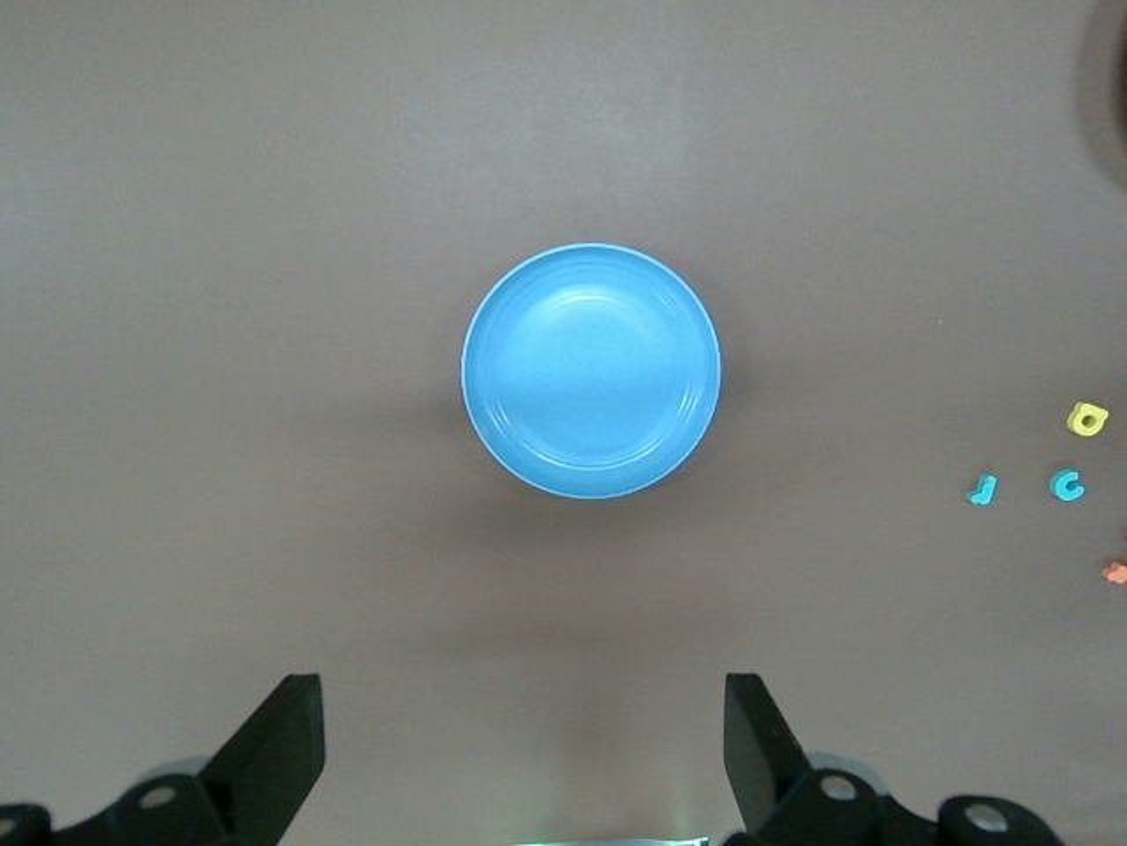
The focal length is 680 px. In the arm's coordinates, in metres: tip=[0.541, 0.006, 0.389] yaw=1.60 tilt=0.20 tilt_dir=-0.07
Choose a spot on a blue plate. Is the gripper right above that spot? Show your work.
Blue plate: pixel (592, 351)
Spot straight below the gripper: (564, 369)
Error right in the picture ≈ 0.022 m
Error up in the picture ≈ 0.013 m
Picture right, in the arm's axes = (cos(yaw), sin(yaw)) = (cos(1.60), sin(1.60)) = (-0.029, 1.000)
Picture up, in the arm's axes = (-sin(yaw), cos(yaw)) = (-1.000, -0.029)
Move = error right * picture right + error up * picture up = 0.022 * (-0.029, 1.000) + 0.013 * (-1.000, -0.029) = (-0.014, 0.022) m
New position = tip + move = (0.541, 0.006) + (-0.014, 0.022) = (0.527, 0.028) m
Length of the move = sqrt((-0.014)^2 + 0.022^2) = 0.026 m
Lined up (within 0.02 m)? 0.026 >= 0.02, so no
